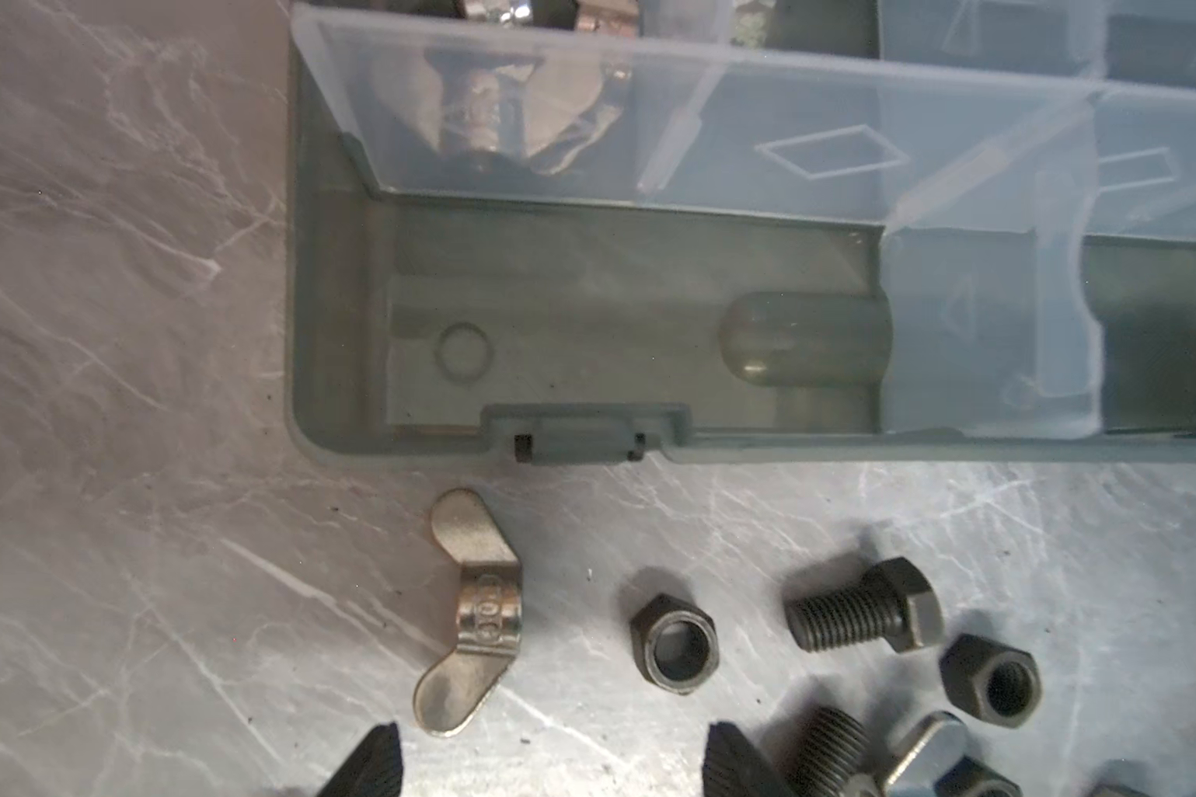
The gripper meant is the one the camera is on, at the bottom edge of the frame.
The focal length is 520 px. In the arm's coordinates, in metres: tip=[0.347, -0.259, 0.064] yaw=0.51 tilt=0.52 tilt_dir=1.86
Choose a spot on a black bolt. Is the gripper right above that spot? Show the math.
Black bolt: pixel (830, 759)
Going straight down, the gripper lands at: (526, 662)
Gap right in the picture ~ 0.081 m
Gap up in the picture ~ -0.023 m
Picture right, in the arm's axes = (cos(yaw), sin(yaw)) = (cos(0.51), sin(0.51)) = (0.873, 0.488)
Picture up, in the arm's axes = (-sin(yaw), cos(yaw)) = (-0.488, 0.873)
Move = gap right * picture right + gap up * picture up = 0.081 * (0.873, 0.488) + (-0.023) * (-0.488, 0.873) = (0.082, 0.019) m
Goal = tip + move = (0.347, -0.259) + (0.082, 0.019) = (0.429, -0.240) m
Length of the move = sqrt(0.082**2 + 0.019**2) = 0.084 m
Lined up (within 0.02 m)? 0.084 >= 0.02, so no
